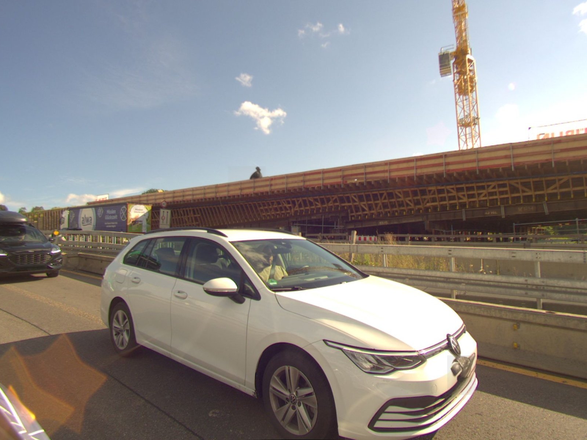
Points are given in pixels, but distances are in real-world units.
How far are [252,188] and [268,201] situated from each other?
202 centimetres

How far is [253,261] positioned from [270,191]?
26.6 m

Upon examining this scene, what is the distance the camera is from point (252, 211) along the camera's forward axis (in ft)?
129

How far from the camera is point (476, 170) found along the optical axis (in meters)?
21.1

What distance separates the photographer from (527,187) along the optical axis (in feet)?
77.2

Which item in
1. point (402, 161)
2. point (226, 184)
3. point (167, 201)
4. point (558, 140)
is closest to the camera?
point (558, 140)

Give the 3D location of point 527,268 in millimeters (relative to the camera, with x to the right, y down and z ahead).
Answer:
(6656, 1353, 10343)

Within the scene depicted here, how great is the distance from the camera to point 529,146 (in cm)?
1945

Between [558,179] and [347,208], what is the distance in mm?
13757

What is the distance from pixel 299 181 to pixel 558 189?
16.9 meters

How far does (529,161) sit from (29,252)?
73.3 ft

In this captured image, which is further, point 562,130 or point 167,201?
point 167,201

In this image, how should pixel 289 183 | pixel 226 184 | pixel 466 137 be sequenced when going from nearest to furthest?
pixel 289 183
pixel 226 184
pixel 466 137

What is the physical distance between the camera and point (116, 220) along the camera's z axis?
3590 cm

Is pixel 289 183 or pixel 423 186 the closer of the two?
pixel 423 186

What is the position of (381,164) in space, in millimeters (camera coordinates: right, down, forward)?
(5998, -3694, 24762)

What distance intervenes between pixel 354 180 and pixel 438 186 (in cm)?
559

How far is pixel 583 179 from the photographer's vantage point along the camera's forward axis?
67.8 ft

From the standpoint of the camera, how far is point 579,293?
17.1 feet

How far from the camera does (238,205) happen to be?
3626 cm

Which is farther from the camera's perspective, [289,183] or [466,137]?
[466,137]

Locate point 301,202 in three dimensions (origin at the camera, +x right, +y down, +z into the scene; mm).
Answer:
(694, -1451, 31462)

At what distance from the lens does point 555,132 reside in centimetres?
1884
